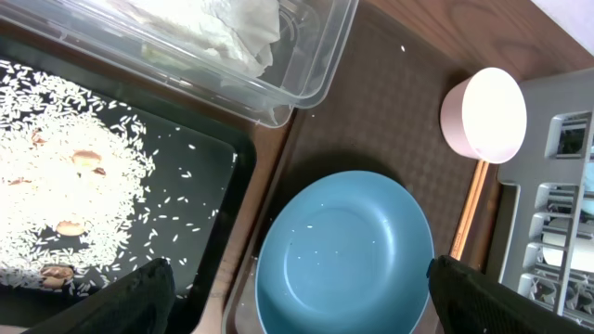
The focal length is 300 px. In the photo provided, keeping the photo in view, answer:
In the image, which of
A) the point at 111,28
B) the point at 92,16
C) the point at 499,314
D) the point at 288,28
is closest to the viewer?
the point at 499,314

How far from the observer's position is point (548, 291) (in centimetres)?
35.2

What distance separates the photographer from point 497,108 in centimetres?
40.4

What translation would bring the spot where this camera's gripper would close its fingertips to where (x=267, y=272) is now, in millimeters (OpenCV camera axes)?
(-30, 69, 199)

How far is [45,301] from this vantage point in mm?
238

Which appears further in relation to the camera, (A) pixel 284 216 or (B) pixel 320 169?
(B) pixel 320 169

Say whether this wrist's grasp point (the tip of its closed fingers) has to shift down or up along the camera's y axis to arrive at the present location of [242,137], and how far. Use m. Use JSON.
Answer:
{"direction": "up", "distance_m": 0.063}

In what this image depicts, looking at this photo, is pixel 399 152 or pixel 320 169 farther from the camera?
pixel 399 152

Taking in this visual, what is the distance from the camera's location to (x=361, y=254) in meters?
0.34

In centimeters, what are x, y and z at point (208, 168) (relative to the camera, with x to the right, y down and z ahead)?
(-8.7, 0.1, 29.0)

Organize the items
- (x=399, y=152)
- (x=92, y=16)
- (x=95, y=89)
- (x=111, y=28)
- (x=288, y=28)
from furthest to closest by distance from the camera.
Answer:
(x=399, y=152)
(x=288, y=28)
(x=95, y=89)
(x=111, y=28)
(x=92, y=16)

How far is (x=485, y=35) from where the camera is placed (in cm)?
44.1

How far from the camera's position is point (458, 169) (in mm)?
413

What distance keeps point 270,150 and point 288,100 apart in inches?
2.36

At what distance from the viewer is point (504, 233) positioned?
0.41 m

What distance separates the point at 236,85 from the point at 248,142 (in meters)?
0.06

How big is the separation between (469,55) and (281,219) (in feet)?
1.20

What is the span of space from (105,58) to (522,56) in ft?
1.87

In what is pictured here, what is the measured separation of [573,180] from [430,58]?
0.745 feet

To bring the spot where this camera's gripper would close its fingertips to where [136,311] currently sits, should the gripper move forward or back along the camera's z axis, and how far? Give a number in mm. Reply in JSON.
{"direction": "back", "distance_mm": 20}

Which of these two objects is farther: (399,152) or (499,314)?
(399,152)

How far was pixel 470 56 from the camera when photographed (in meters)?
0.43

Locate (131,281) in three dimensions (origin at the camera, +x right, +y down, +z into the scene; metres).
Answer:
(-0.042, 0.028, 0.075)

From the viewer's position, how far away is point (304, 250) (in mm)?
319

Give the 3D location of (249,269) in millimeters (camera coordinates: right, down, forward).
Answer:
(-50, 102, 301)

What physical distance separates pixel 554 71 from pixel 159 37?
1.993 ft

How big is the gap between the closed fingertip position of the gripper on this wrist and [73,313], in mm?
57
